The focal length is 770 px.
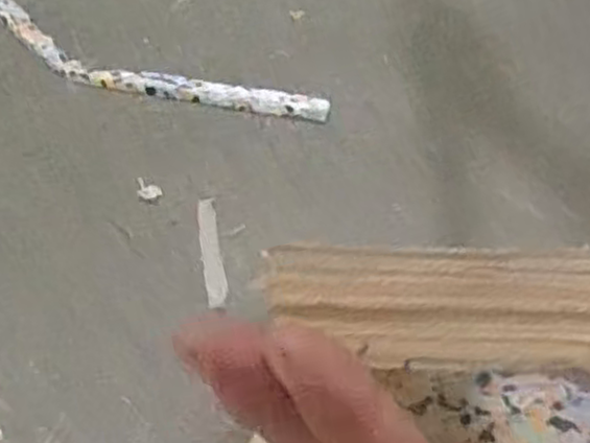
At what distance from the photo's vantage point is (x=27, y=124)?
0.838 metres

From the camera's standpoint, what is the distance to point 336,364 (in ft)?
0.510

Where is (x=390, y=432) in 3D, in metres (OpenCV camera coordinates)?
(0.019, 0.043, 0.157)

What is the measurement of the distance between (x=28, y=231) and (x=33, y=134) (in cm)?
13.3

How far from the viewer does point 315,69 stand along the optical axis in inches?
35.53

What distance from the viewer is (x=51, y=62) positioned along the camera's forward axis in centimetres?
89.8

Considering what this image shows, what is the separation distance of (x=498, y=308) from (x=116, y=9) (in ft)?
2.959

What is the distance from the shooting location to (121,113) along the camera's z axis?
0.843 meters

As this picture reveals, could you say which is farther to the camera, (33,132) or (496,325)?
(33,132)

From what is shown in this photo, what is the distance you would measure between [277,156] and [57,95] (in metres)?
0.263

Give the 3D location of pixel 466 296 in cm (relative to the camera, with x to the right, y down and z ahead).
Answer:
(3.7, 1.6, 17.0)

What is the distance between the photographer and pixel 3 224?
75.7 centimetres

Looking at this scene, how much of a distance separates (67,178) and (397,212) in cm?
33.9

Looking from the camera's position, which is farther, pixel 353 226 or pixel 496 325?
pixel 353 226

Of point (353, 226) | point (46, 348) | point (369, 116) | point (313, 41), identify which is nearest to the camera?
point (46, 348)

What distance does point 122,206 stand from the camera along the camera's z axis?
76.2 cm

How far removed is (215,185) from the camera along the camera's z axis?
0.780 m

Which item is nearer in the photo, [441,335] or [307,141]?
[441,335]

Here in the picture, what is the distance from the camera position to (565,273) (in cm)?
17.0

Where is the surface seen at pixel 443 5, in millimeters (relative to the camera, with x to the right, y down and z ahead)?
(188, -273, 986)

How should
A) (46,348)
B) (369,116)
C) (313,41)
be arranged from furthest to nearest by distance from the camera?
(313,41), (369,116), (46,348)

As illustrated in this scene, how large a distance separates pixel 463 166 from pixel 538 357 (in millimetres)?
640
